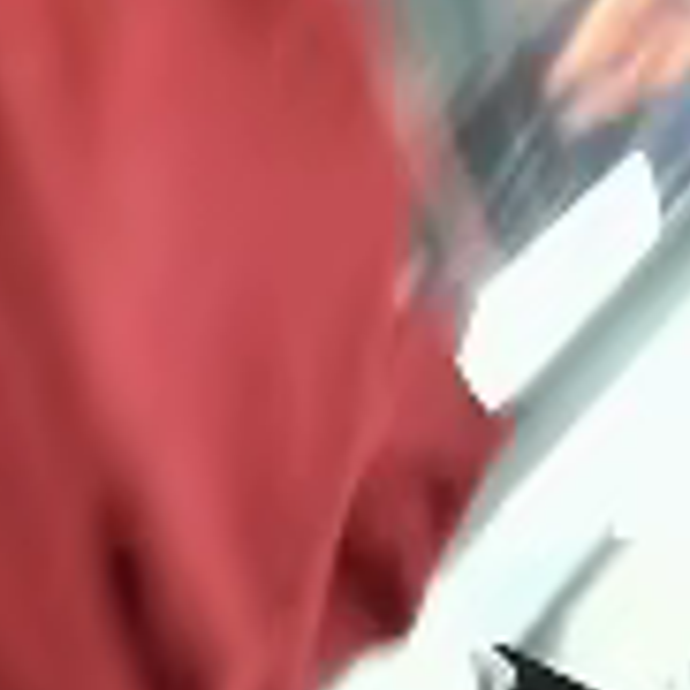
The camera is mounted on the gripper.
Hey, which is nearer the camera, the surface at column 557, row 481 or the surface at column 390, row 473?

The surface at column 390, row 473.

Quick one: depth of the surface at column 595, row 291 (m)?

0.666 m.

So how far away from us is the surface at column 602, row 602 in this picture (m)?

0.652 m.

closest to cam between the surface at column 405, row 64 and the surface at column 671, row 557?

The surface at column 405, row 64.

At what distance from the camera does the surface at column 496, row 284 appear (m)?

0.621 m.

